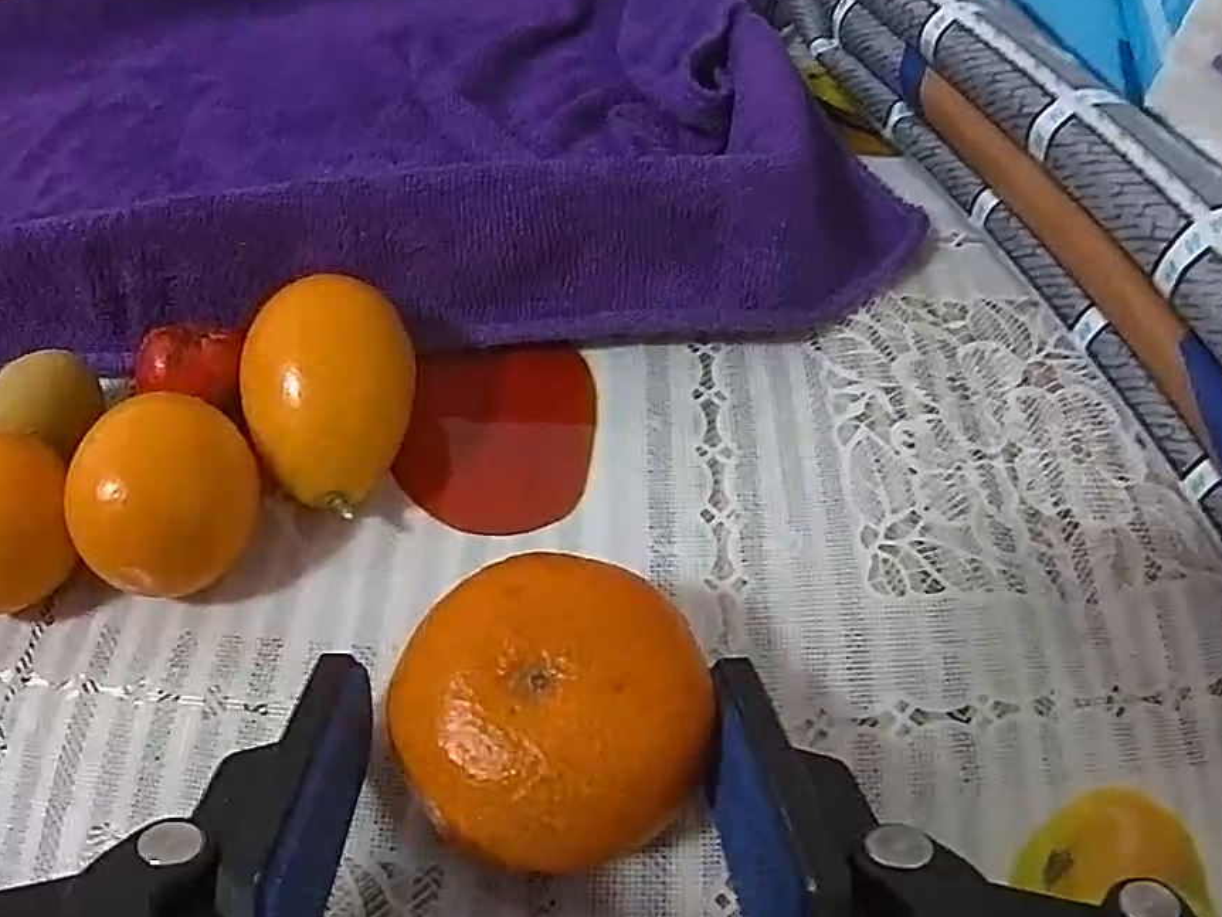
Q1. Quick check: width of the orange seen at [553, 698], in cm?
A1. 3.9 cm

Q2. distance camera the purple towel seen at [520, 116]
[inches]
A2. 8.9 in.

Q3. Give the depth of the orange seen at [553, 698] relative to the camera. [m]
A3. Looks like 0.098 m.

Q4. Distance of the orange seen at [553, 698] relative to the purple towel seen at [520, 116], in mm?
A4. About 176 mm apart.

